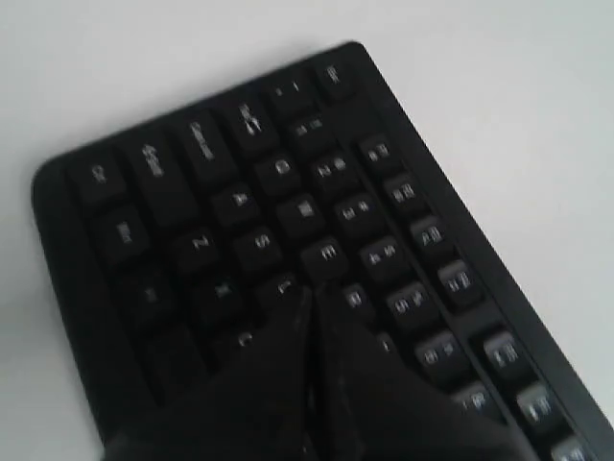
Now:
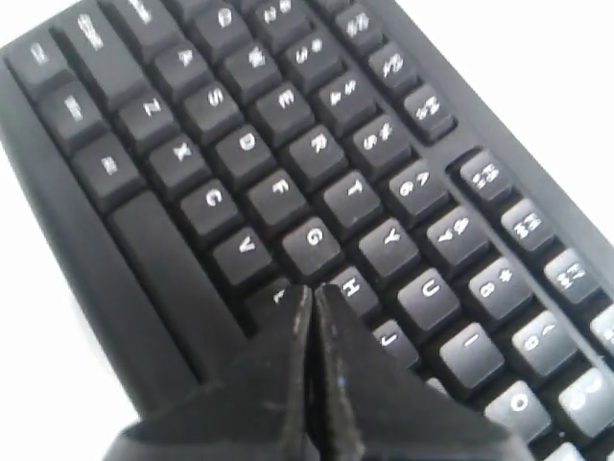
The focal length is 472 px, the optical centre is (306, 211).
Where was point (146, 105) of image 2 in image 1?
[195, 241]
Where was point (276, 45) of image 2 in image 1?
[326, 200]
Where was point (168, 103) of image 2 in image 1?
[217, 242]
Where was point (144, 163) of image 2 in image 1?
[185, 300]
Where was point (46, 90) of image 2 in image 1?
[99, 210]
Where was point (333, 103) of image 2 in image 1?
[372, 267]
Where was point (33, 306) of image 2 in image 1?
[48, 424]
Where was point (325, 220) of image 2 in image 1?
hidden
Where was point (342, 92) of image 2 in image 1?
[382, 258]
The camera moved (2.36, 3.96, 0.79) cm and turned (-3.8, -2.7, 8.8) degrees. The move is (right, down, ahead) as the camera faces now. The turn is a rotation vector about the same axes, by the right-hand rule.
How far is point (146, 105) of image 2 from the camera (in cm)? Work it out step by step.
In image 1: (195, 241)
Lens distortion: small
Without the rotation = (195, 241) rotated by (3.8, 2.7, -8.8) degrees = (222, 224)
Disparity in y = 224 - 105 = 119 px
Pixels from centre = 224 - 211 = 13 px
Depth = (focal length · move down - pixels from centre · move ahead) / disparity = (472 · 3.96 - 13 · 0.79) / 119 = (1869.12 - 10.27) / 119 = 1858.85 / 119 = 15.6 cm
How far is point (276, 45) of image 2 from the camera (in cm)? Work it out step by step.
In image 1: (326, 200)
Lens distortion: small
Without the rotation = (326, 200) rotated by (3.8, 2.7, -8.8) degrees = (344, 164)
Disparity in y = 164 - 45 = 119 px
Pixels from centre = 164 - 211 = -47 px
Depth = (focal length · move down - pixels from centre · move ahead) / disparity = (472 · 3.96 - (-47) · 0.79) / 119 = (1869.12 - (-37.13)) / 119 = 1906.25 / 119 = 16.0 cm
